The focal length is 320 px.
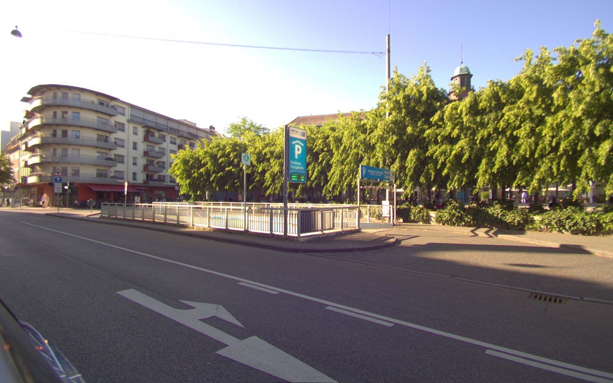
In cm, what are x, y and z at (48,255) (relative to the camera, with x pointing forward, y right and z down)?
(829, -660, 165)

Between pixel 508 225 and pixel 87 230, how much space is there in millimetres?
19437

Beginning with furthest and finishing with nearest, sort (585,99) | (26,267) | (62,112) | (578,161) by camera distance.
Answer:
(62,112) → (578,161) → (585,99) → (26,267)

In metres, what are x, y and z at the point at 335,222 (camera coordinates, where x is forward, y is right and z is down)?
(12.29, 1.31, 1.21)

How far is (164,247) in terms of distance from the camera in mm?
10056

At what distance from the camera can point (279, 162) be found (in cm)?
2607

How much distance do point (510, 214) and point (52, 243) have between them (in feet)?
58.0

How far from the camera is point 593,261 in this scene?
25.3 feet

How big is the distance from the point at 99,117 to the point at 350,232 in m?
54.7

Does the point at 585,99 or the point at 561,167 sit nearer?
the point at 585,99

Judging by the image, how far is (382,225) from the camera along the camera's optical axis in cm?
1708

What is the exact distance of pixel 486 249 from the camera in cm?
945

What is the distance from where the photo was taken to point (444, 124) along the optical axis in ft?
51.6

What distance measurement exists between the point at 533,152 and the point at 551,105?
5.94ft

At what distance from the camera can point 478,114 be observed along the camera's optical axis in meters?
14.5

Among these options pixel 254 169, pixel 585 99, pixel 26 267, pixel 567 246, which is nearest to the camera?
pixel 26 267

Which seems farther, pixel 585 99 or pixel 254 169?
pixel 254 169

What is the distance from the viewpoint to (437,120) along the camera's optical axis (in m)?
15.7

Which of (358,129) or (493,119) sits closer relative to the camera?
(493,119)

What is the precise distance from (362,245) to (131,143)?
60230mm

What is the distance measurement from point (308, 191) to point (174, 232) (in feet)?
43.3

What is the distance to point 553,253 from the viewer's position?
871cm

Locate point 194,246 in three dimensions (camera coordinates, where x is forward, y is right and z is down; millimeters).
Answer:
(10589, -3571, 1800)
